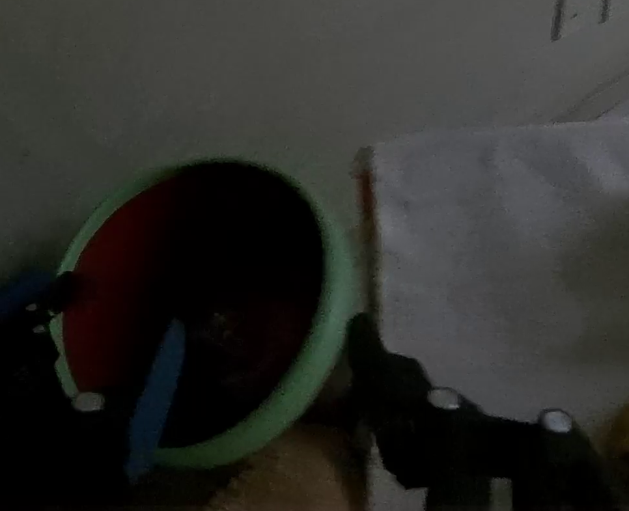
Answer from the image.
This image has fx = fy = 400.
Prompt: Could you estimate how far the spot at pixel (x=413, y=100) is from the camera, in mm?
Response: It's roughly 496 millimeters from the lens.

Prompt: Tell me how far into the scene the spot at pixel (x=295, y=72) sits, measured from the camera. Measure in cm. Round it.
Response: Around 39 centimeters.

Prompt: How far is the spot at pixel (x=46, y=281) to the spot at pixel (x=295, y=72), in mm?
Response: Around 317 millimeters, point to point.

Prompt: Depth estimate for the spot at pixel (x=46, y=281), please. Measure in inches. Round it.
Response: Depth: 9 inches.

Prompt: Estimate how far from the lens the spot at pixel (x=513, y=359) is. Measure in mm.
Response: Estimated at 214 millimeters.

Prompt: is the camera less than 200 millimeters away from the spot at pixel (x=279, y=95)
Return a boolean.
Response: False

